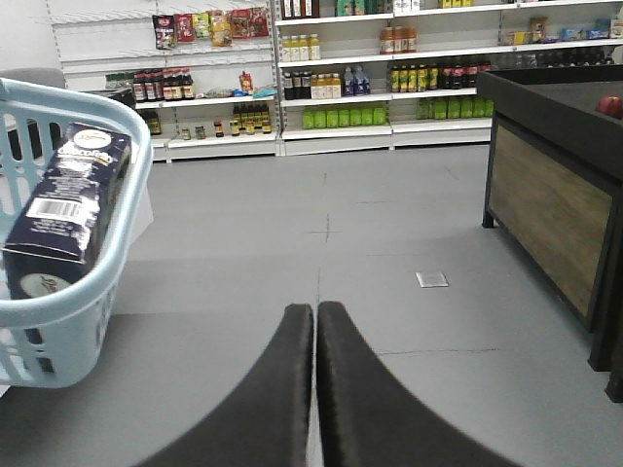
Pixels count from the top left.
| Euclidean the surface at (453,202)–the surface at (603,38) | 2.15 metres. |
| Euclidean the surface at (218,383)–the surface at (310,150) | 2.69 metres. |
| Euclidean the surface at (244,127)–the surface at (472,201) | 2.07 metres. |
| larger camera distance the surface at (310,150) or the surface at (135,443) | The surface at (310,150). |
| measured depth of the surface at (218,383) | 1.51 metres. |
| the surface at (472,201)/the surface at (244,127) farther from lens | The surface at (244,127). |
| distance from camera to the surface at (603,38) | 3.72 metres. |
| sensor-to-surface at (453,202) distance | 2.77 metres. |
